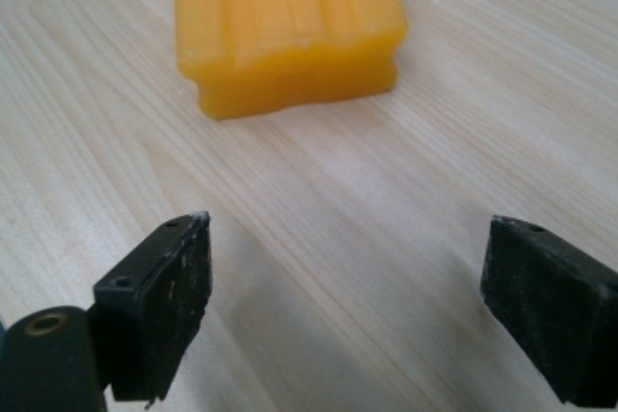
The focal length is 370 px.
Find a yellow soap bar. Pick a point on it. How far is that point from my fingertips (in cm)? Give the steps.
Where the fingertips would meet: pixel (339, 227), depth ≈ 11.2 cm
Yellow soap bar: pixel (273, 55), depth ≈ 11.4 cm
Forward = object depth − fingertip depth = 11.4 − 11.2 = 0.2 cm
Right of the fingertips ≈ -2.0 cm
Down from the fingertips ≈ -5.3 cm
Distance = √(forward² + right² + down²) = √(0.2² + (-2.0)² + (-5.3)²) = 5.7 cm
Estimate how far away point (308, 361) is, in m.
0.108
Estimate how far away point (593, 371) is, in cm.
6.3
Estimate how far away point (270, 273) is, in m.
0.117
